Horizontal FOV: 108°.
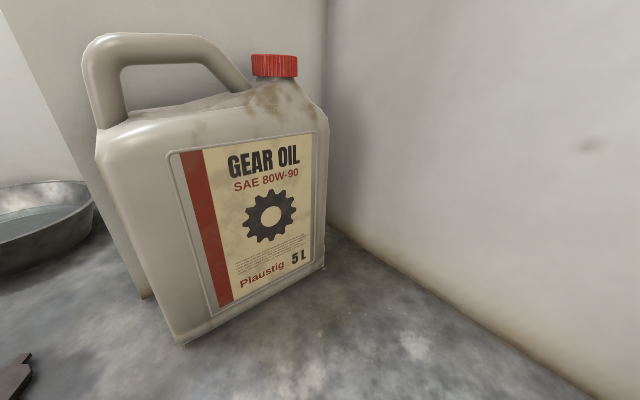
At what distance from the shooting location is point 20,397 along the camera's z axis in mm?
228

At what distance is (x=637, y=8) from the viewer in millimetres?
161

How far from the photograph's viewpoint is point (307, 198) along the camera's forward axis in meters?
0.300

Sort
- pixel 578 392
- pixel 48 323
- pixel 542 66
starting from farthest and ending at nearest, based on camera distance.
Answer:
pixel 48 323 > pixel 578 392 > pixel 542 66

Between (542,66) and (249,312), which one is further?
(249,312)

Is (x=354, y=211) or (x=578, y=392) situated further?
(x=354, y=211)

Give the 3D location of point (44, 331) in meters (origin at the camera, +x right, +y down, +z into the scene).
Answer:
(-0.334, 0.159, 0.285)

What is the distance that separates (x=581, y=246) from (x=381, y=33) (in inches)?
12.32

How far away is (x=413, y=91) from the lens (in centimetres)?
28.9

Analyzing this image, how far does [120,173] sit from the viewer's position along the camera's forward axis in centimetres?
17.2

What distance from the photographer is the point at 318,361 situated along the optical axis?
26.5cm

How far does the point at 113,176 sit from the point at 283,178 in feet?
0.472

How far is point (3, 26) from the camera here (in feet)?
1.329

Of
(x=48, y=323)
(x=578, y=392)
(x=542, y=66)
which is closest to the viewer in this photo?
(x=542, y=66)

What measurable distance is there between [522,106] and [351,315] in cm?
30.0

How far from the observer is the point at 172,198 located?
0.200m

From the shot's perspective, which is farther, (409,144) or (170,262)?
(409,144)

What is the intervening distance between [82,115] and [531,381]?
532 mm

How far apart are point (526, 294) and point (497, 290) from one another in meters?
0.027

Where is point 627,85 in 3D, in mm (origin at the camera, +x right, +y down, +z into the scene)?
(226, -84, 173)

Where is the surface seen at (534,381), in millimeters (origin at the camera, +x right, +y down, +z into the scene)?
(232, 196, 254)

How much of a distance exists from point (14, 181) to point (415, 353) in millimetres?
792

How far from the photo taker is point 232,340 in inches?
11.12
